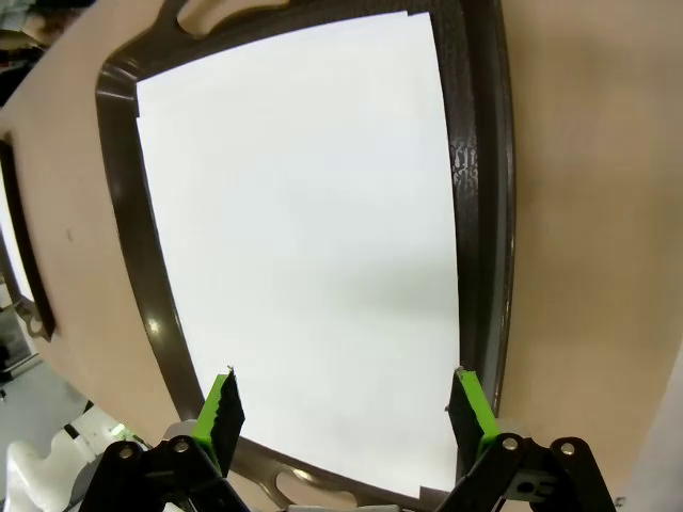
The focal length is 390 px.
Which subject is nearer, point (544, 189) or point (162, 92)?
point (544, 189)

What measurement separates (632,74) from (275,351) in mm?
271

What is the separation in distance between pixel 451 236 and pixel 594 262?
7.1 centimetres

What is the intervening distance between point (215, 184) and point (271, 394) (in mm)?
166

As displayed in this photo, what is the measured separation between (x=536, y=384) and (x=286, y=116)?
0.200 m

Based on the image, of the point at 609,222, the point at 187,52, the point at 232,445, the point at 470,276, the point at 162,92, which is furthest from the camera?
the point at 162,92

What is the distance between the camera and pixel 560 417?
0.611 ft

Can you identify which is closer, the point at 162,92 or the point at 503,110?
the point at 503,110

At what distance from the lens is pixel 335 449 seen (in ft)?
0.922

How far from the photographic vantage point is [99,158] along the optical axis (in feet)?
1.009

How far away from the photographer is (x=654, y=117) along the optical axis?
119 mm

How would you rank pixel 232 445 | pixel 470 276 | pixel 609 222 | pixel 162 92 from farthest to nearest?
1. pixel 162 92
2. pixel 470 276
3. pixel 609 222
4. pixel 232 445

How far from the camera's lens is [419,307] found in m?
0.201

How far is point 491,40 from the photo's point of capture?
12.4 centimetres

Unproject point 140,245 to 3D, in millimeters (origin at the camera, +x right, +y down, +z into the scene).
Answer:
(-169, -18, 287)

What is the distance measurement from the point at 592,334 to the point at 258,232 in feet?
0.656

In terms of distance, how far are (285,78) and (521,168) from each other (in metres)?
0.128

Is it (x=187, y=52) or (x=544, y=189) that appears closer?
(x=544, y=189)

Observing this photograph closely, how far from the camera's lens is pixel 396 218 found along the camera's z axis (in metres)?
0.189

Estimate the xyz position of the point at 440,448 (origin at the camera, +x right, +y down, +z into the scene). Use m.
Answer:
(0.063, 0.119, 0.229)

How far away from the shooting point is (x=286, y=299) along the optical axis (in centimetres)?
24.4

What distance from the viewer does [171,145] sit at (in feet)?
0.809

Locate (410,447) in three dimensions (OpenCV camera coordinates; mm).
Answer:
(45, 123, 241)
